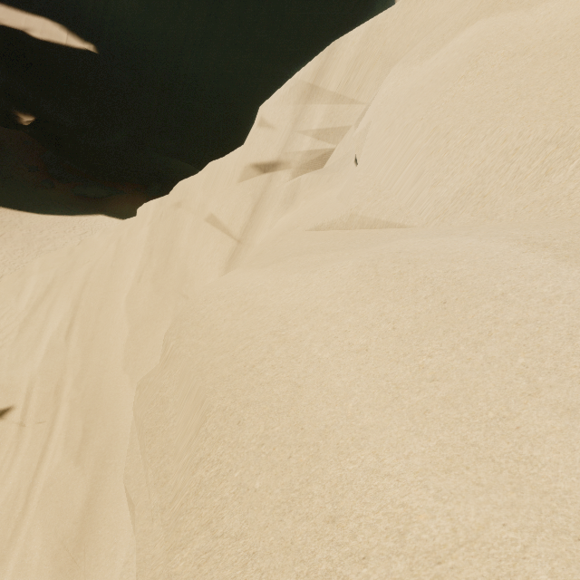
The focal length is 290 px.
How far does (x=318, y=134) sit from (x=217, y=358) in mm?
4562

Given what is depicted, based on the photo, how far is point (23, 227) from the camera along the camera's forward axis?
23.3 meters

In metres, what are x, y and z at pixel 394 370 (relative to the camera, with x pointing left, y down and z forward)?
(-0.40, 0.31, 1.12)

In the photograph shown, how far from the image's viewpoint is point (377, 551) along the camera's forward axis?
0.82 m

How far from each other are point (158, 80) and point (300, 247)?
33.8 m

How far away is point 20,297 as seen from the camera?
9570mm

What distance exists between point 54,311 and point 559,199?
1191 cm

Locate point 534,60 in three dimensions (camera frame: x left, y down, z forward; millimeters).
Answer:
(-1775, -1669, 2107)

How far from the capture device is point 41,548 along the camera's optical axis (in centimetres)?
551

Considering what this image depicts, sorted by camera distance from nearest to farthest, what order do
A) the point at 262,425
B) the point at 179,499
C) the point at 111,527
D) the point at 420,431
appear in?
the point at 420,431
the point at 262,425
the point at 179,499
the point at 111,527

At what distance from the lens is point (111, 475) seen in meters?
5.67

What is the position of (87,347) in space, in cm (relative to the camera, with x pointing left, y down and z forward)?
(608, 173, 871)

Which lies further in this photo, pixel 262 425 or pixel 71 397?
pixel 71 397

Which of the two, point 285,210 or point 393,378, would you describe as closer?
point 393,378

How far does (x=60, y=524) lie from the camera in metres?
5.46

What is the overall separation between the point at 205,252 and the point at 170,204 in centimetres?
288

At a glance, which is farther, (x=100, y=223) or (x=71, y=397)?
(x=100, y=223)

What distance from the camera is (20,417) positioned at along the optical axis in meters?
7.79

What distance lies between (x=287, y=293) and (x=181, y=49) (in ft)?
113

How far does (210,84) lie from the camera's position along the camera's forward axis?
95.4 ft

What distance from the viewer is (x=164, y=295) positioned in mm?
8008

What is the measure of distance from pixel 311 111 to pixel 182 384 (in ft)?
16.6

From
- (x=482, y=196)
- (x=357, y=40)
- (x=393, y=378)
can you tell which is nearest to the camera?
(x=393, y=378)
